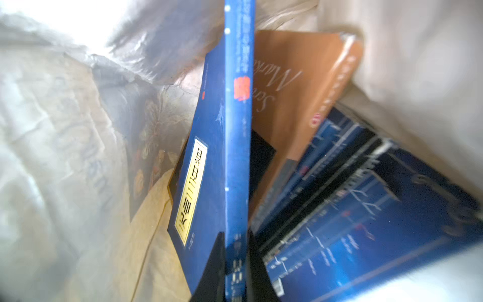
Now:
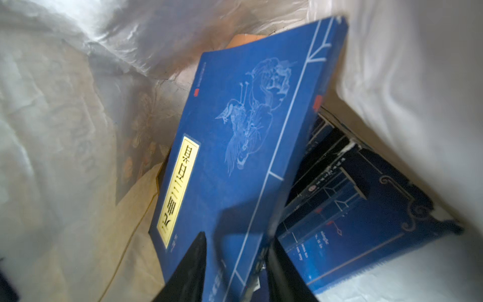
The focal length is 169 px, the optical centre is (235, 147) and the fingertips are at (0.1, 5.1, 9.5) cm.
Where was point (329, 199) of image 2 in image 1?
[357, 202]
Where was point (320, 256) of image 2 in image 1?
[349, 261]
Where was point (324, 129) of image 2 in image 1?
[353, 131]
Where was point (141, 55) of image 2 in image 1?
[148, 64]
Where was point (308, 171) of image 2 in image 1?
[336, 175]
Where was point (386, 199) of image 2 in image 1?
[421, 200]
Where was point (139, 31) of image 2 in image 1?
[147, 40]
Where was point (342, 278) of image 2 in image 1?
[376, 284]
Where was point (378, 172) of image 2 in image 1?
[412, 171]
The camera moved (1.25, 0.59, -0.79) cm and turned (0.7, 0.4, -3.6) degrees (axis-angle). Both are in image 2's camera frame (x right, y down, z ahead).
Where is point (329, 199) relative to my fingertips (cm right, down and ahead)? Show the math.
Match in image 1: (357, 202)
Lens distortion: small
Corrected for the turn = (357, 202) rotated by (-0.7, -0.4, 3.6) degrees = (352, 212)
Shift in x = 352 − 329 = 23 px
Pixels from centre = 352 − 235 = 117 px
Depth = (focal length × move right − pixels from centre × move ahead) ÷ shift = (169 × 1.25 − 117 × (-0.79)) ÷ 23 = (211.25 − (-92.43)) ÷ 23 = 303.68 ÷ 23 = 13.2 cm
Right of the camera ≈ 7.3 cm
Down from the camera ≈ 3.8 cm
From the fingertips = (right, down, depth) − fingertips = (7.3, 3.8, 13.2) − (0.1, 5.1, 9.5) = (7.2, -1.3, 3.7) cm
Between the fingers? no
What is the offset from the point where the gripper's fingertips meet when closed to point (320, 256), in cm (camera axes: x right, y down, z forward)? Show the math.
Match in image 1: (349, 261)
Lens distortion: small
Corrected for the turn = (349, 261) rotated by (-0.7, -0.4, 3.6) degrees = (341, 270)
Shift in x = 341 − 320 = 21 px
Pixels from centre = 341 − 235 = 106 px
Depth = (focal length × move right − pixels from centre × move ahead) ÷ shift = (169 × 1.25 − 106 × (-0.79)) ÷ 21 = (211.25 − (-83.74)) ÷ 21 = 294.99 ÷ 21 = 14.0 cm
Right of the camera ≈ 7.0 cm
Down from the camera ≈ 8.5 cm
From the fingertips = (right, down, depth) − fingertips = (7.0, 8.5, 14.0) − (0.1, 5.1, 9.5) = (6.9, 3.4, 4.5) cm
Between the fingers? no
